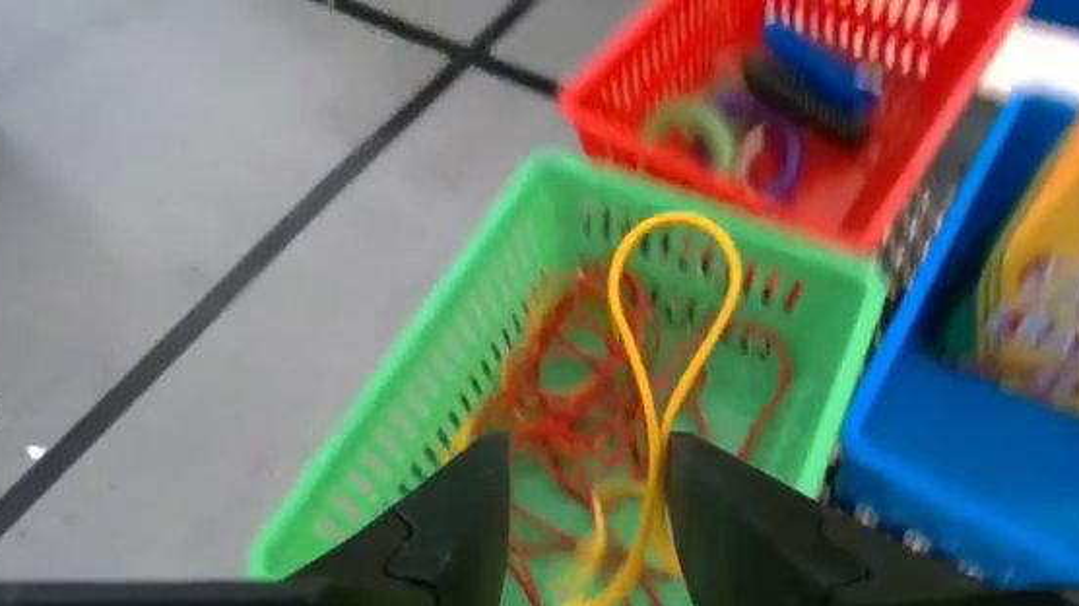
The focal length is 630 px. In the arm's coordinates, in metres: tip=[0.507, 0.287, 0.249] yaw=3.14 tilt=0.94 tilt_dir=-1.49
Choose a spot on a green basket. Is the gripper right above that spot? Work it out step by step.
Green basket: pixel (571, 204)
Where the gripper would land: (608, 593)
Offset right in the picture ≈ -0.003 m
Offset up in the picture ≈ 0.113 m
Picture right, in the arm's axes = (cos(yaw), sin(yaw)) = (cos(3.14), sin(3.14)) = (-1.000, 0.002)
Picture up, in the arm's axes = (-sin(yaw), cos(yaw)) = (-0.002, -1.000)
Move = offset right × picture right + offset up × picture up = -0.003 × (-1.000, 0.002) + 0.113 × (-0.002, -1.000) = (0.003, -0.113) m
Target = tip + move = (0.507, 0.287) + (0.003, -0.113) = (0.510, 0.174) m
Length of the move = √(0.003² + (-0.113)²) = 0.113 m
Lined up (within 0.02 m)? 0.113 ≥ 0.02, so no
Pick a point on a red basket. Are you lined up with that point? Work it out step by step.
Red basket: pixel (932, 39)
Where the gripper would land: (608, 593)
Offset right in the picture ≈ 0.150 m
Offset up in the picture ≈ 0.209 m
Picture right, in the arm's axes = (cos(yaw), sin(yaw)) = (cos(3.14), sin(3.14)) = (-1.000, 0.002)
Picture up, in the arm's axes = (-sin(yaw), cos(yaw)) = (-0.002, -1.000)
Move = offset right × picture right + offset up × picture up = 0.150 × (-1.000, 0.002) + 0.209 × (-0.002, -1.000) = (-0.150, -0.209) m
Target = tip + move = (0.507, 0.287) + (-0.150, -0.209) = (0.357, 0.078) m
Length of the move = √((-0.150)² + (-0.209)²) = 0.257 m
Lined up (within 0.02 m)? 0.257 ≥ 0.02, so no
